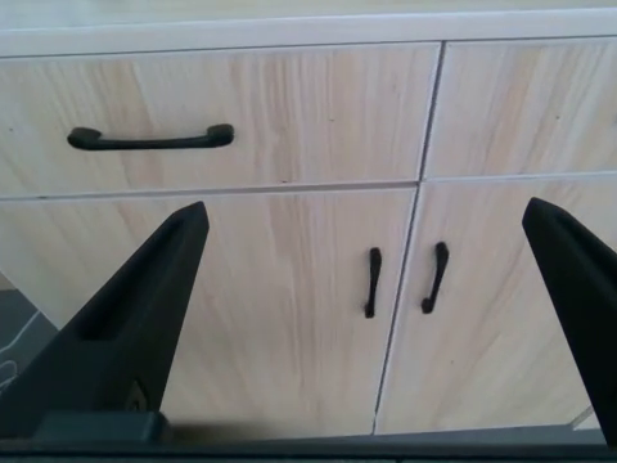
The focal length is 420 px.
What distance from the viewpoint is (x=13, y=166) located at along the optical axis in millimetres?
365

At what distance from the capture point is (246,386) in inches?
29.75

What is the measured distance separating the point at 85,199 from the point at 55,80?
0.123 metres

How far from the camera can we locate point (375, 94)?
314mm

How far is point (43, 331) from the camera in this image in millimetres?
1216

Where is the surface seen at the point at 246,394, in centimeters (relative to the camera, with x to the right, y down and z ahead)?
(-11.2, 30.1, 79.0)

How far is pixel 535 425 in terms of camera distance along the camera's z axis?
3.482 feet

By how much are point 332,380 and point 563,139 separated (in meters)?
0.558

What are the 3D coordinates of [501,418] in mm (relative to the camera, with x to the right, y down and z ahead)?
(475, 459, 997)

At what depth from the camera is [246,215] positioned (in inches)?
16.37

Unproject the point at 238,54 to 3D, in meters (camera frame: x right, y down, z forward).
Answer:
(-0.046, -0.120, 0.290)

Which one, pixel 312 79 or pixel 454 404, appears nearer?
pixel 312 79

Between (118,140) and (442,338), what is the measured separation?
525 millimetres

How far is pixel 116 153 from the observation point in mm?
354

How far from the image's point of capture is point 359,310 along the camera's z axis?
56.7 cm

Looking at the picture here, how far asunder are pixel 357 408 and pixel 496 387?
0.938 feet

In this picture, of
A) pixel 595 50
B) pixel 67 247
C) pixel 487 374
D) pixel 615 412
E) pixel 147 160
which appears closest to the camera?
pixel 615 412

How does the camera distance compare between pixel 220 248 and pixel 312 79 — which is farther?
pixel 220 248

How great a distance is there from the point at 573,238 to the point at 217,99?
10.69 inches

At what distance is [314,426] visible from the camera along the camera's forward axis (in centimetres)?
97.0

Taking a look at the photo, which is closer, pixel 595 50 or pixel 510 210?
pixel 595 50

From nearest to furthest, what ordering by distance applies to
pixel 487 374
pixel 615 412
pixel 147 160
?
pixel 615 412 → pixel 147 160 → pixel 487 374

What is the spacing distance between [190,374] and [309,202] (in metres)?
0.451
